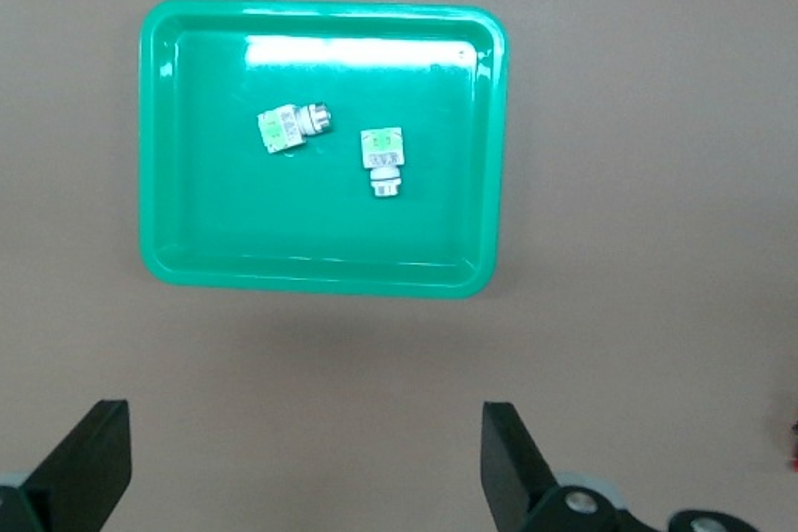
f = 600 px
<question>The tray @ (217, 229) sits on which side of the fingers, left or right? Reply in plain English.</question>
<answer>The answer is left.</answer>
<question>What's the depth of the tray @ (217, 229) in this frame? Reply in plain English.</question>
<answer>Estimated at 23.0 inches.</answer>
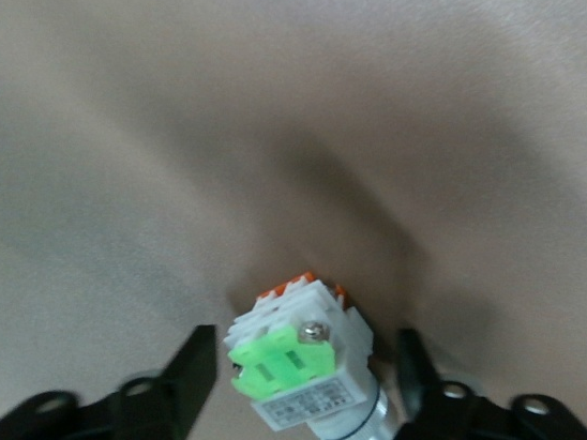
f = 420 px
<question>What's the depth of the green-capped grey-white button @ (302, 369) in this frame? Reply in plain English.</question>
<answer>Estimated at 5.0 inches.</answer>
